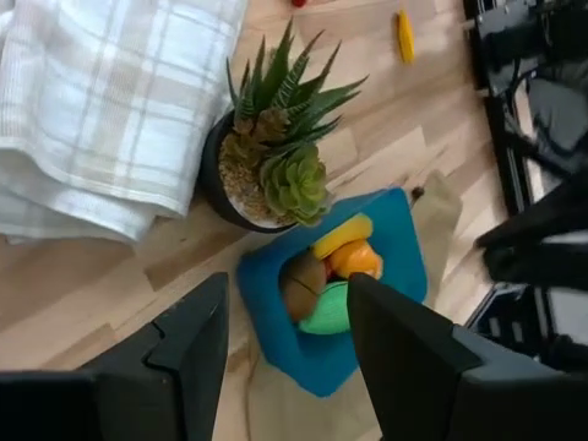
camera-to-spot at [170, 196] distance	27 centimetres
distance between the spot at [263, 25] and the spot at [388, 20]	21 centimetres
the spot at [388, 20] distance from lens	51 centimetres
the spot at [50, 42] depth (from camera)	22 centimetres
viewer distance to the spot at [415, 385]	7 centimetres
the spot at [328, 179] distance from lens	43 centimetres
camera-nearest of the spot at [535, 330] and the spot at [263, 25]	the spot at [263, 25]
